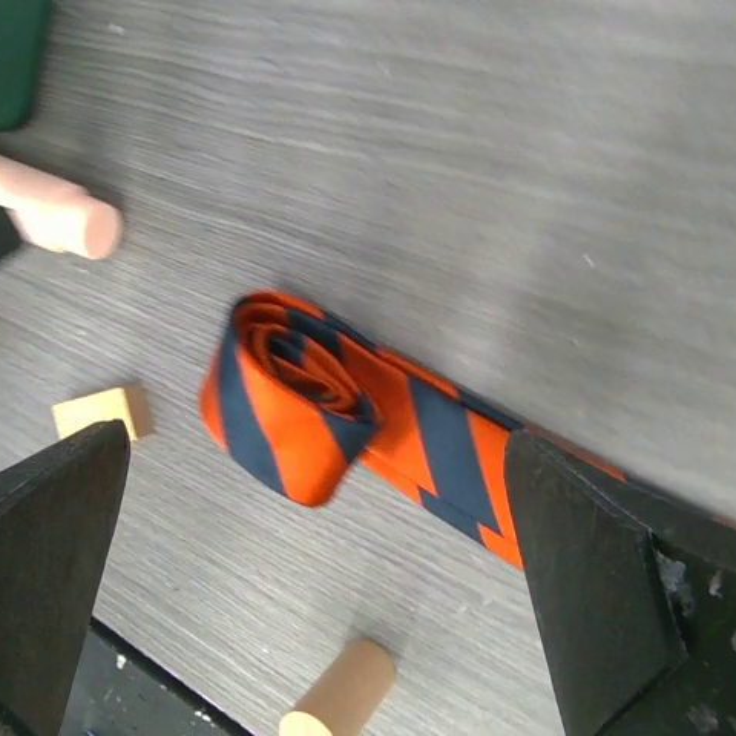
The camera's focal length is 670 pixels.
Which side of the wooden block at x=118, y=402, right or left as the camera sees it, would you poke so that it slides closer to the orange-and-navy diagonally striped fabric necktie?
Left.
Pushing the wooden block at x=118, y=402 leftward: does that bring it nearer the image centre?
No.
